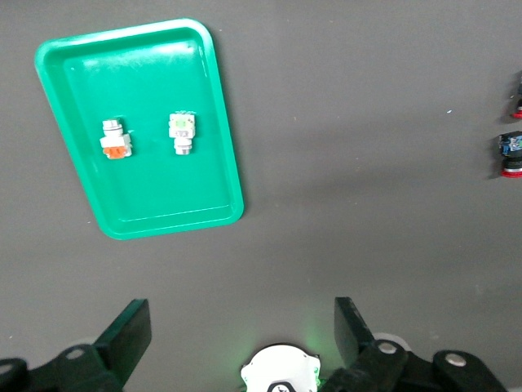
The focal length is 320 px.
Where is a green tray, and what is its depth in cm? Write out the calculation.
Position in the image: (136, 75)
Endpoints: (120, 30), (158, 234)
Apparent span = √((158 − 120)² + (234 − 30)²) = 208 px
Real span ≈ 33.2 cm
Depth = focal length × real span ÷ apparent span = 320 × 33.2 ÷ 208 = 51.1 cm
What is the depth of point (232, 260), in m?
0.636
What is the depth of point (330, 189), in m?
0.580
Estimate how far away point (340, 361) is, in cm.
75.7
